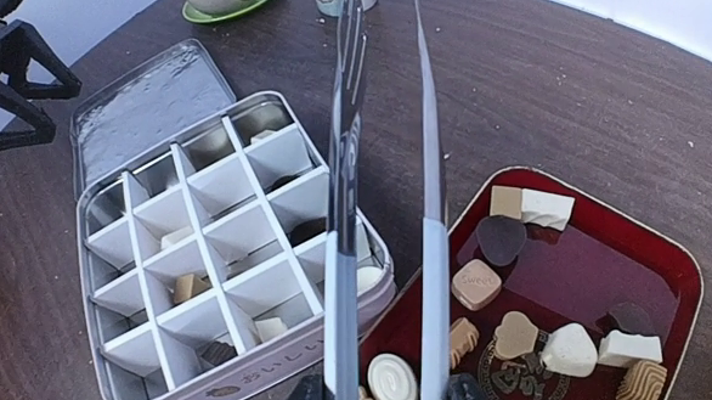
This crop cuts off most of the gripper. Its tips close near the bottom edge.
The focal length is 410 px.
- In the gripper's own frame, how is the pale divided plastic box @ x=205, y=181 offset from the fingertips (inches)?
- 4.8 inches to the left, 1.0 inches down, 7.0 inches forward.
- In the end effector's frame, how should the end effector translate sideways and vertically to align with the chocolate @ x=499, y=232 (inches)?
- 2.8 inches to the right, 1.8 inches down.
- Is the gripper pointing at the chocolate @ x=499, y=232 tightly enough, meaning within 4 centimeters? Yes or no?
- No.
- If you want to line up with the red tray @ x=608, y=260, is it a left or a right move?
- Right.
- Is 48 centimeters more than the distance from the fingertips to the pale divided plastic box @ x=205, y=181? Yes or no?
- Yes.
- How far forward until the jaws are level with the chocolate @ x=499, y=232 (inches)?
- 5.8 inches.
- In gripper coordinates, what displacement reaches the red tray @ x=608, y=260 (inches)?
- 5.9 inches to the right, 2.5 inches down, 5.3 inches forward.
